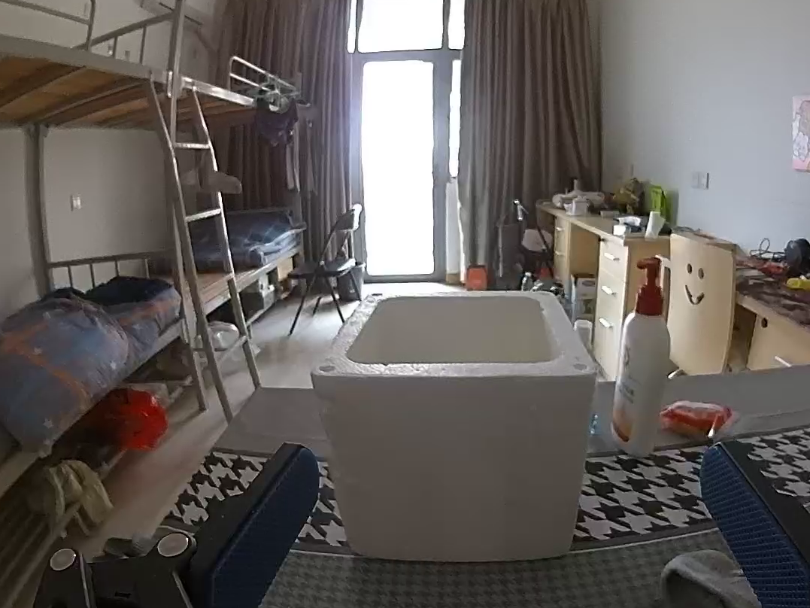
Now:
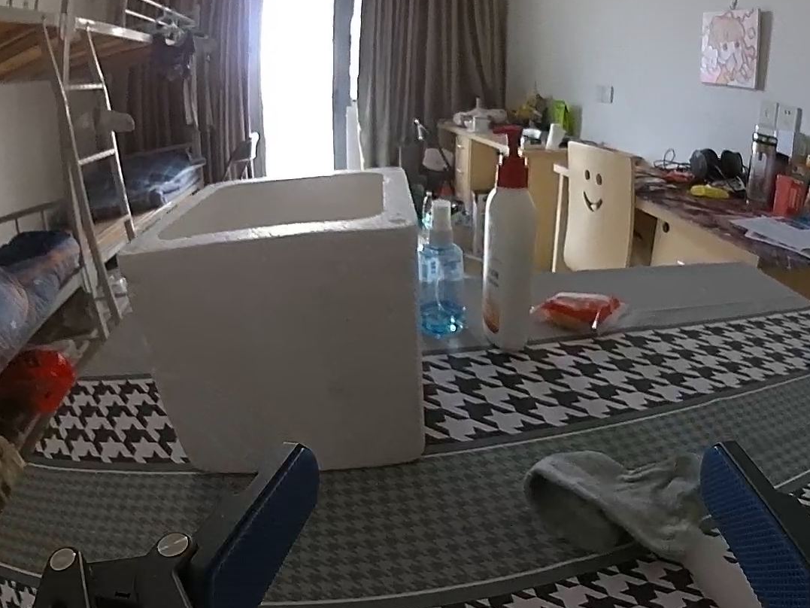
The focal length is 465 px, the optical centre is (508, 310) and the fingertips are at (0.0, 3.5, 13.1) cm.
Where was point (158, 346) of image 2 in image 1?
[342, 453]
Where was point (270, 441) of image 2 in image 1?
[436, 537]
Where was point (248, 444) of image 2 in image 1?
[411, 538]
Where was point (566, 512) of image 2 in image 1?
[692, 602]
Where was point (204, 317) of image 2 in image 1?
[395, 434]
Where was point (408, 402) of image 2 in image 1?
[567, 511]
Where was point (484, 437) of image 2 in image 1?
[619, 536]
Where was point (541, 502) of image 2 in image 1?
[673, 594]
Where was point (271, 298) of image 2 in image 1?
[462, 425]
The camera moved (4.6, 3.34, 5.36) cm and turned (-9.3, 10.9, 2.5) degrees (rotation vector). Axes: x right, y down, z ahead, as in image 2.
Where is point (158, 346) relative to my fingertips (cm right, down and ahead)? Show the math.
In image 1: (342, 453)
Lens distortion: too large to triangulate
Depth by eye ~ 20.7 cm
Right of the camera ~ -19.8 cm
Down from the camera ~ 2.0 cm
Offset = (right, down, depth) - fingertips = (-19.8, 2.0, 20.7) - (0.0, 3.5, 13.1) = (-19.8, -1.5, 7.6) cm
Between the fingers? no
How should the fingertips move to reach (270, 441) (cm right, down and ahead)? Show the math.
In image 1: (436, 537)
Lens distortion: too large to triangulate
Depth by eye ~ 25.5 cm
Right of the camera ~ -14.9 cm
Down from the camera ~ 8.2 cm
Offset = (right, down, depth) - fingertips = (-14.9, 8.2, 25.5) - (0.0, 3.5, 13.1) = (-14.9, 4.7, 12.4) cm
Between the fingers? no
